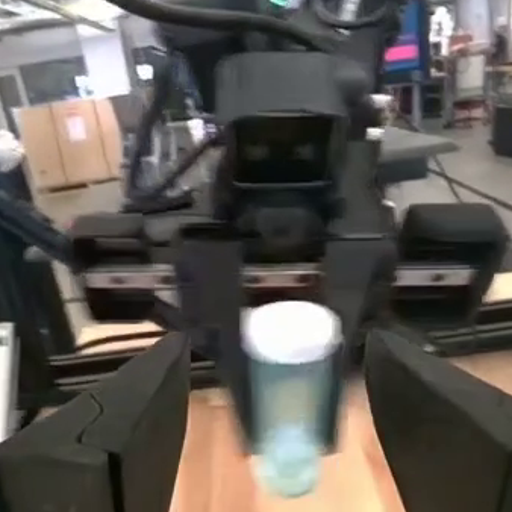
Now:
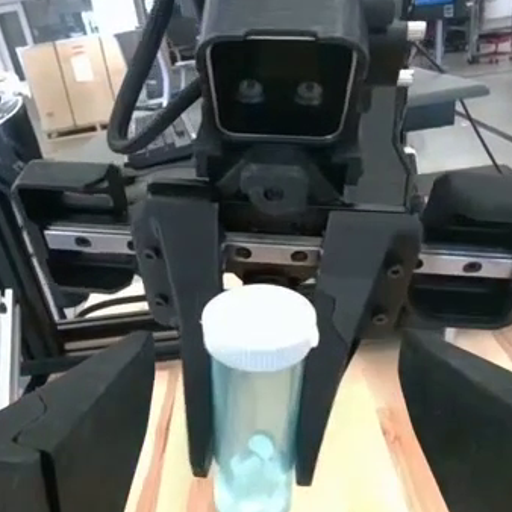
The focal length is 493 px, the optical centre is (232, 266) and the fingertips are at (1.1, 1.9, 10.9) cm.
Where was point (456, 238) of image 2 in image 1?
[424, 256]
